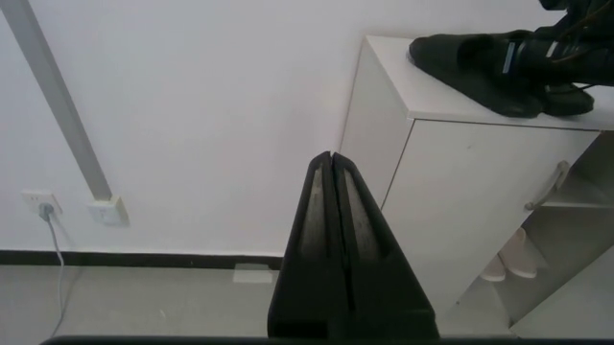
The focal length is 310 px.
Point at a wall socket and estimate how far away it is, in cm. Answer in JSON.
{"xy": [35, 196], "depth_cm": 68.0}
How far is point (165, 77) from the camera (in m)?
0.54
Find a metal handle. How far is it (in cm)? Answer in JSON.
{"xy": [563, 166], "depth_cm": 37.2}
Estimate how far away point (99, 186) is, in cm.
66.2
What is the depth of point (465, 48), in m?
0.36
